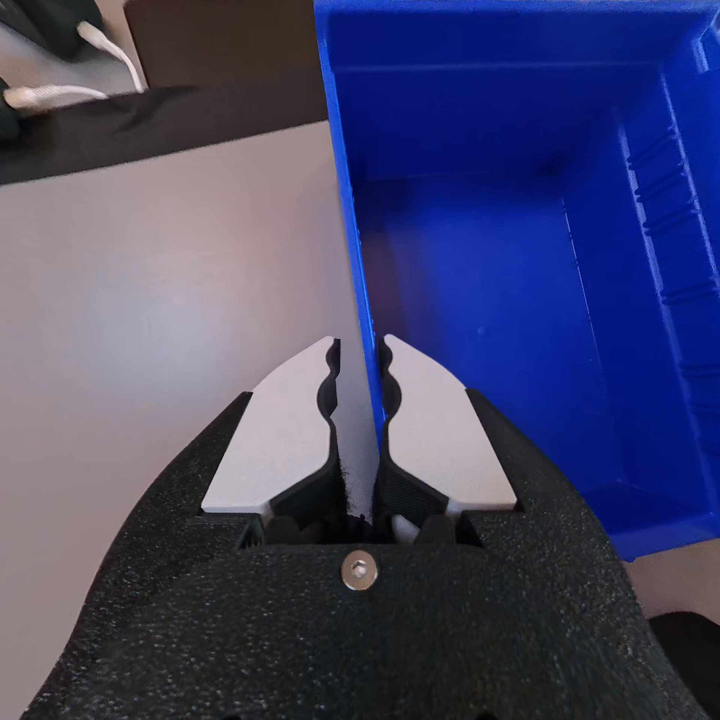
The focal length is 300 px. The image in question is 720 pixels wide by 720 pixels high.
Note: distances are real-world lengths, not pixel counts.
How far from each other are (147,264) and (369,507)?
0.757 feet

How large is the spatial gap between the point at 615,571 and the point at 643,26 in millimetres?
257

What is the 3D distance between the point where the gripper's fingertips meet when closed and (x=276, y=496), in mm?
89

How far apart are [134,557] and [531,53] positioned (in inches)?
10.43

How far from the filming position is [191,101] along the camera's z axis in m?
0.228

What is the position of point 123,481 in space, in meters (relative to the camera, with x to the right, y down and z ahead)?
(-0.153, 0.079, 0.196)

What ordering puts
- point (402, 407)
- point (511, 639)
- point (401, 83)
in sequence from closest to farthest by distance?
point (511, 639), point (402, 407), point (401, 83)

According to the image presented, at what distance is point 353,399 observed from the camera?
0.217m

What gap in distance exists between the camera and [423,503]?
7.1 centimetres

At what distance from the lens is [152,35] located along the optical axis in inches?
9.07

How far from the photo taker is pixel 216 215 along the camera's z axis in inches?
8.71

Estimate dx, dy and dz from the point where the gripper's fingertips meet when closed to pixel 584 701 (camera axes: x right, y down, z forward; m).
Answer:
(0.028, 0.051, -0.107)

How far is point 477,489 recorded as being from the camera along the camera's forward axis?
6.6cm

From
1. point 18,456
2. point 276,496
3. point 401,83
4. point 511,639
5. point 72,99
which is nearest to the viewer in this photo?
point 511,639

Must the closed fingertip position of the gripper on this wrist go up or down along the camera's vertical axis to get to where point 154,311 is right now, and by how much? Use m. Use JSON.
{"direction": "up", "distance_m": 0.025}

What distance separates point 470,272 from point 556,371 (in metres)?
0.101

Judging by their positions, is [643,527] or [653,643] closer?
[653,643]

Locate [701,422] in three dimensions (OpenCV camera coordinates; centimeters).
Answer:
(20.5, 3.8, 18.1)

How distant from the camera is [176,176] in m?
0.221

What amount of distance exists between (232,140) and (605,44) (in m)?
0.238

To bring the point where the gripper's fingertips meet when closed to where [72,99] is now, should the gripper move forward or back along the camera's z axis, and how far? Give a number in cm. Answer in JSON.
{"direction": "forward", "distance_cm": 7.1}

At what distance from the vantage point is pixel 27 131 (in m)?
0.212

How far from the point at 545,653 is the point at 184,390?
0.724 feet

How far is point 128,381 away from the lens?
0.666 feet

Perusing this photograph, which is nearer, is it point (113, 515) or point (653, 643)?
point (653, 643)

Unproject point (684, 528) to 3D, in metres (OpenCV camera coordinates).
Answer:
(0.191, 0.099, 0.177)
